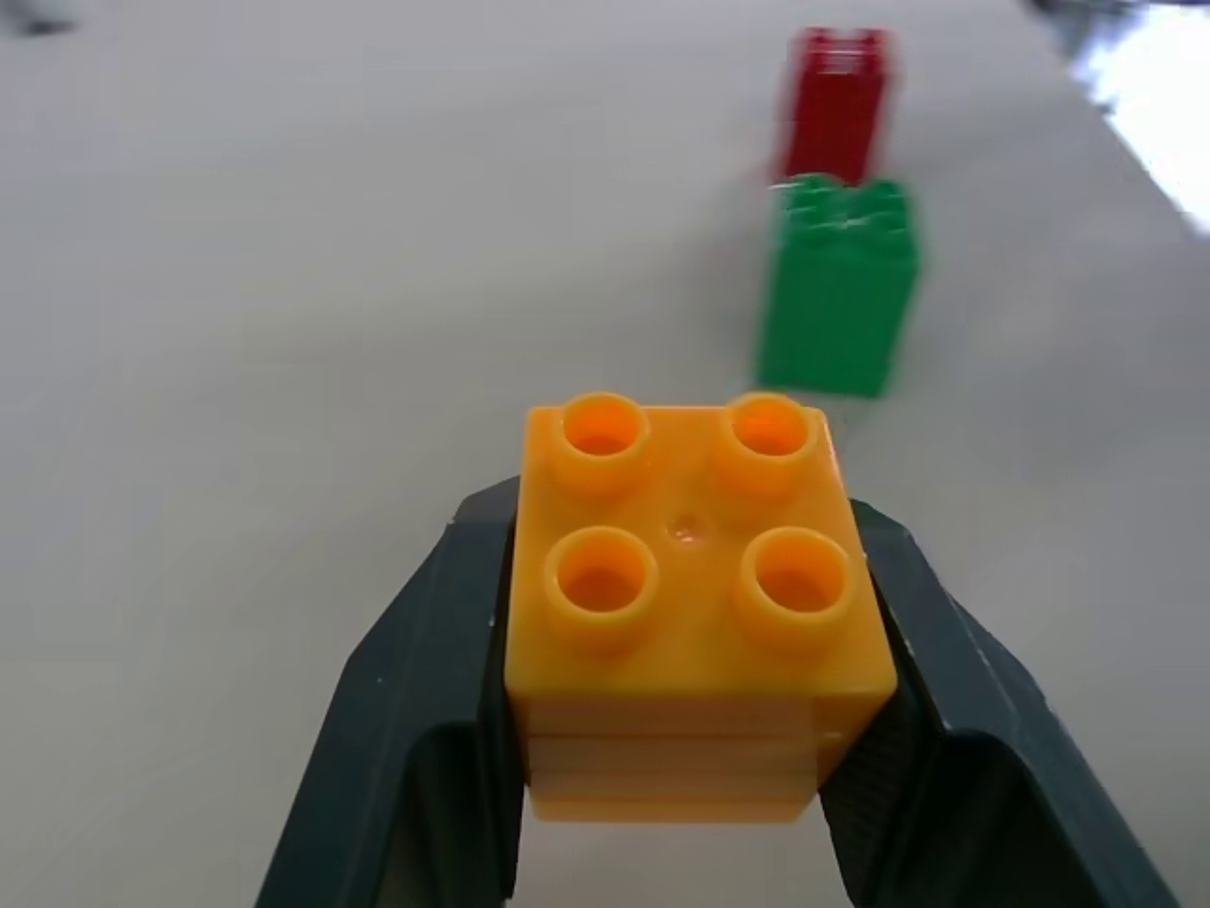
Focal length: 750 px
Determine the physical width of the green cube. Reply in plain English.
My estimate is 1.2 inches.

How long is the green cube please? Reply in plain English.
Best guess, 1.9 inches.

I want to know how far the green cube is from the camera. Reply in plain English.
Depth: 6.4 inches.

